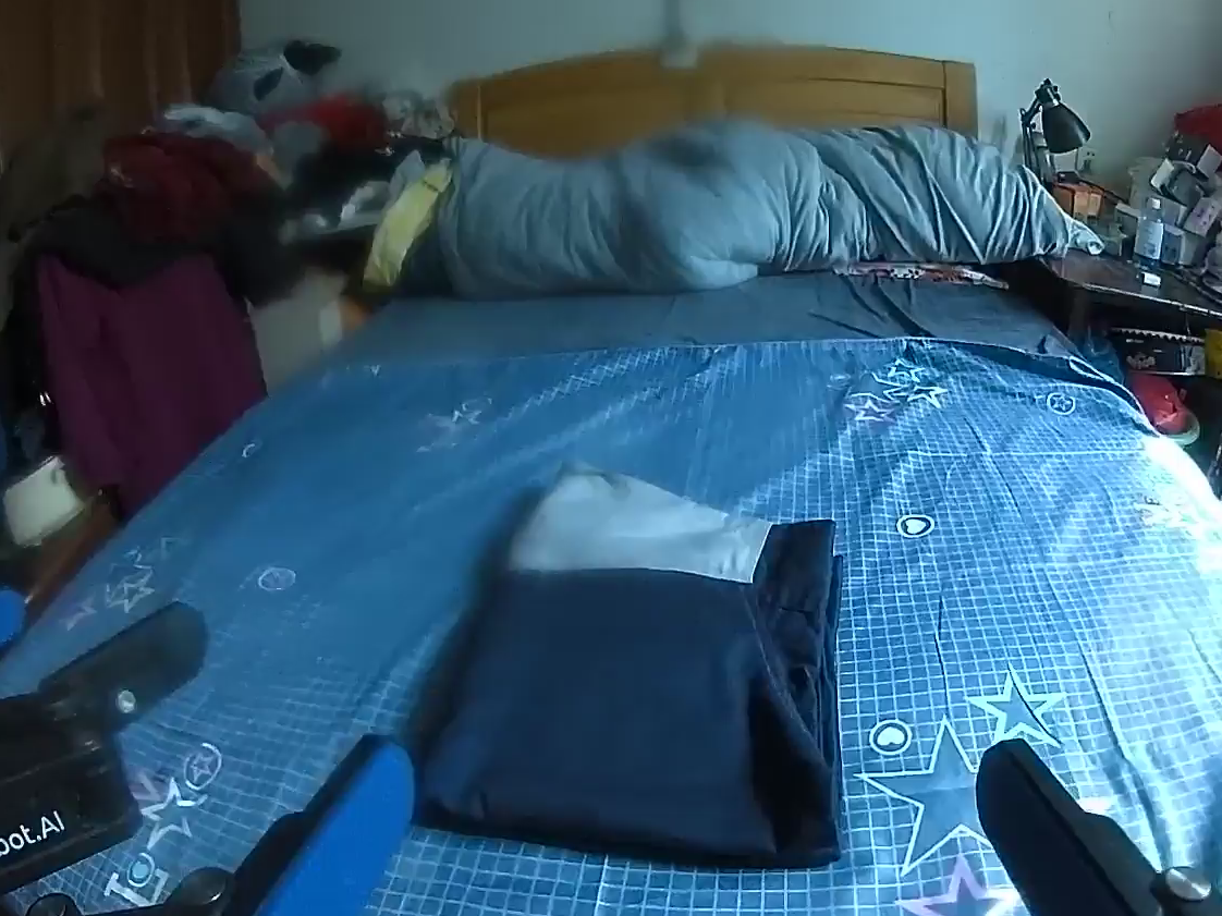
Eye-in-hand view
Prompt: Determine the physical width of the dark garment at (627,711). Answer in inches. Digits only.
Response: 10.2

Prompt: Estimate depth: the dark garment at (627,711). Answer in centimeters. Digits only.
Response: 41.4

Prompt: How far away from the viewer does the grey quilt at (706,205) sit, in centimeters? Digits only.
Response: 116.1

